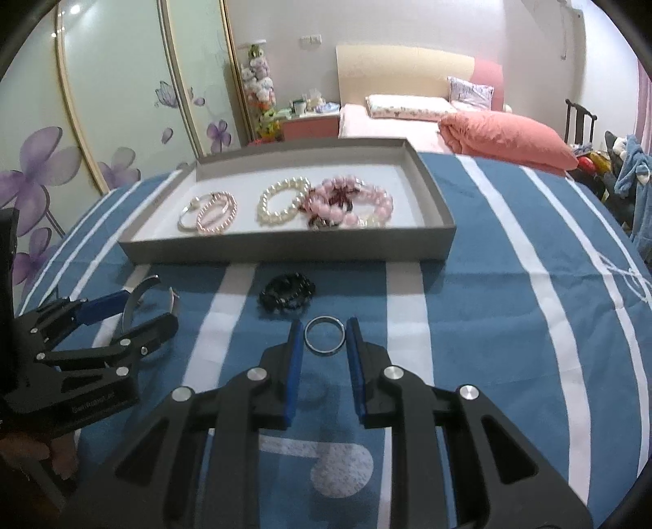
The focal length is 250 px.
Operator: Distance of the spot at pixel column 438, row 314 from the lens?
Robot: 15.2 centimetres.
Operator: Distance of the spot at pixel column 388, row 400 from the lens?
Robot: 6.9 centimetres.
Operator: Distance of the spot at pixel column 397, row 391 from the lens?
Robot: 6.9 centimetres.
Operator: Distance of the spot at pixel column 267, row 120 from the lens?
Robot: 175.9 centimetres.
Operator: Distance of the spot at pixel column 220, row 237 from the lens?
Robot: 18.1 centimetres.
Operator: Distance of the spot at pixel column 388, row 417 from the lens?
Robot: 6.5 centimetres.
